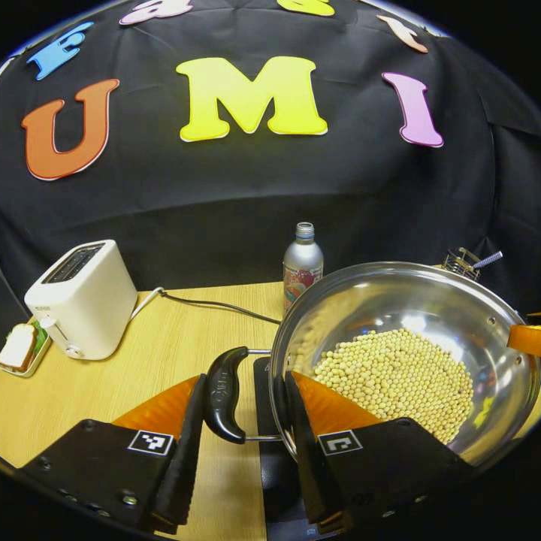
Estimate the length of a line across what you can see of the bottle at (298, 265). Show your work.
Physical span ≈ 5.9 cm
Edge pixels: (282, 265), (323, 265)
Span in pixels = 323 - 282 = 41 px
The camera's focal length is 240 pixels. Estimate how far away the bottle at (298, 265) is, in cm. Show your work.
Distance = focal length * physical span / span in pixels = 240 * 5.9 / 41 = 34.5 cm
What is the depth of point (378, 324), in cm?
22.9
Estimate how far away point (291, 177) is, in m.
0.518
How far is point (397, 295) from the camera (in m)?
0.226
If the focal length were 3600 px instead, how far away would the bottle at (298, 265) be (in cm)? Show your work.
Distance = focal length * physical span / span in pixels = 3600 * 5.9 / 41 = 518.0 cm
